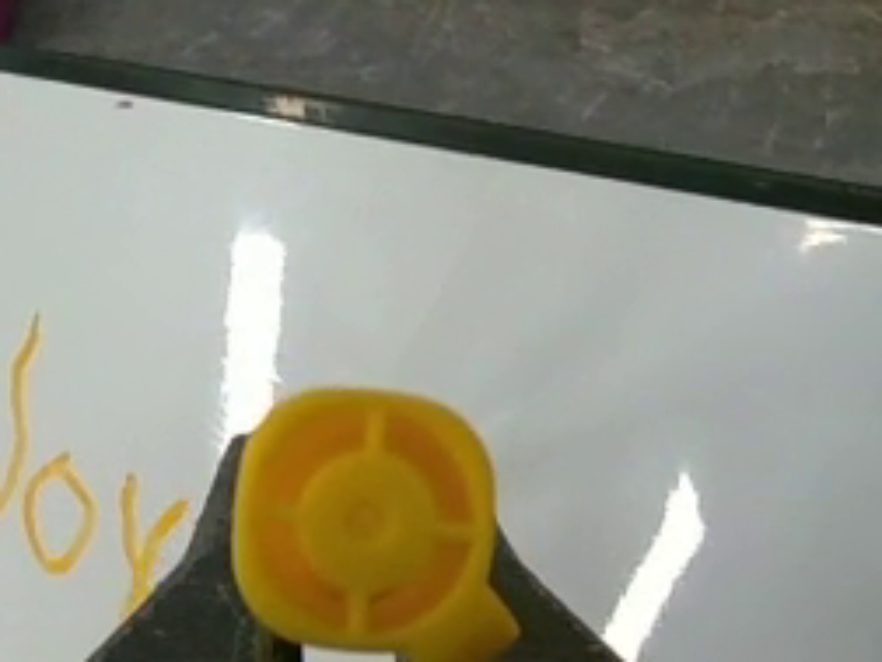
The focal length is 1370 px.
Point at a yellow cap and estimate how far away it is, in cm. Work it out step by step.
Position in the image: (365, 488)
Edges: (239, 475), (489, 567)
Apparent span = √((489 − 239)² + (567 − 475)²) = 266 px
Physical span ≈ 1.6 cm
Depth = focal length × physical span / apparent span = 1370 × 1.6 / 266 = 8.2 cm
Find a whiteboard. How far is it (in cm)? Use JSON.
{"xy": [855, 471], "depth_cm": 20.5}
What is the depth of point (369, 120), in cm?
23.4
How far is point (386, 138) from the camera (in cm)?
23.3
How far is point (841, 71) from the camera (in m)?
0.43
